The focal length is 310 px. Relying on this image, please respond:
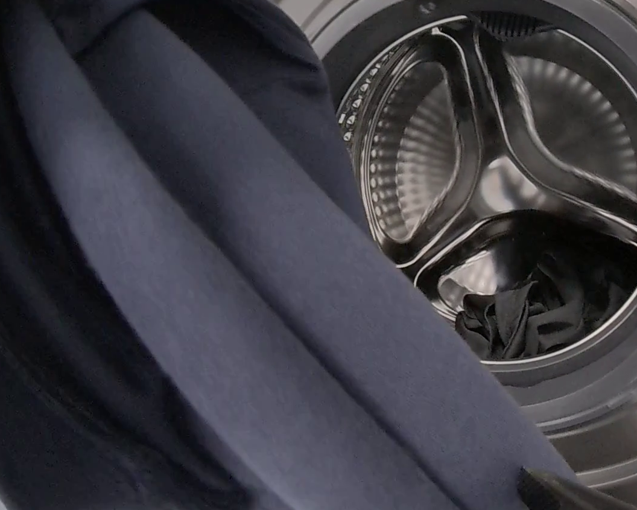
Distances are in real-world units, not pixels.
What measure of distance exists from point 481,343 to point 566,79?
0.369 meters

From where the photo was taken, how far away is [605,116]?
28.7cm

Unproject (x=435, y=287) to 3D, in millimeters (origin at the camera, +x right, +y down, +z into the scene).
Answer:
(201, 52, 513)

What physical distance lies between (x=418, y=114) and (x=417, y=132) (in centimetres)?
2.8

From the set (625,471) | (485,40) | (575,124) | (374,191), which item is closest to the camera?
(625,471)

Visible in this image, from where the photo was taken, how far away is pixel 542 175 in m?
0.348

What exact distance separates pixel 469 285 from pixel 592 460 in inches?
13.64

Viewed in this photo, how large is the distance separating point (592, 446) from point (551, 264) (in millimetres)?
229

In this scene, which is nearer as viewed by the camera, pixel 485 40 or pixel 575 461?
pixel 575 461

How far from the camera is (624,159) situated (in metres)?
0.284

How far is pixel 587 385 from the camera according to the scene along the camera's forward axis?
145 mm

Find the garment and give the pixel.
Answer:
(184, 271)

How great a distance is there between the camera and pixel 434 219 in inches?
18.78

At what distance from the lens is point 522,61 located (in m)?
0.344

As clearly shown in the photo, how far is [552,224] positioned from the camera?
1.183 feet

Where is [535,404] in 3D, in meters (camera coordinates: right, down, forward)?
(0.155, 0.103, 0.173)

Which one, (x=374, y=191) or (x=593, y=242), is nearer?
(x=593, y=242)

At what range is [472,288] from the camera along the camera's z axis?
0.467m
